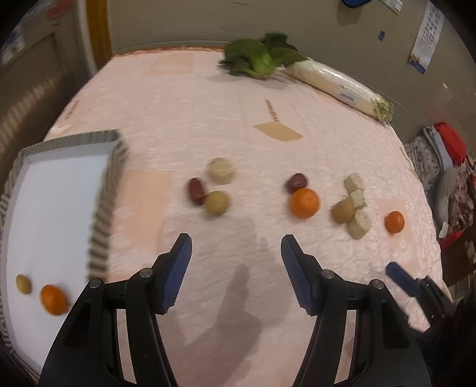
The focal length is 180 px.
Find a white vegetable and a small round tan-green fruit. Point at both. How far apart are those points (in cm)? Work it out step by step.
White vegetable: at (316, 74), depth ≈ 31.7 cm
Small round tan-green fruit: at (217, 200), depth ≈ 16.6 cm
Difference in the image plane ≈ 33.9 cm
Depth difference = 31.7 − 16.6 = 15.1 cm
Straight-line distance = √(difference in the image plane² + depth difference²) = √(33.9² + 15.1²) = 37.1 cm
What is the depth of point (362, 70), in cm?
51.4
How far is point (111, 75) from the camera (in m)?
0.289
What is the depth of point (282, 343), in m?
0.128
